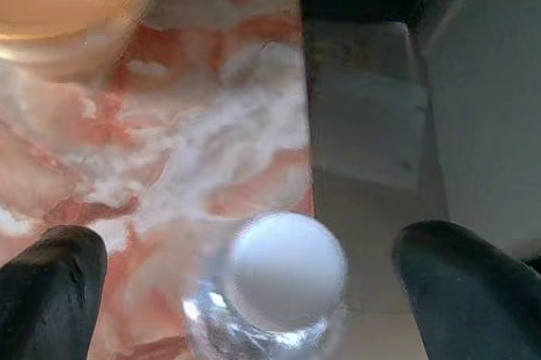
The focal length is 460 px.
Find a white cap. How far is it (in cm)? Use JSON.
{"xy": [287, 277], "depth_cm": 11.2}
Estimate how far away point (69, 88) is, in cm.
28.1
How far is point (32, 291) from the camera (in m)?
0.07
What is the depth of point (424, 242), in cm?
9.3
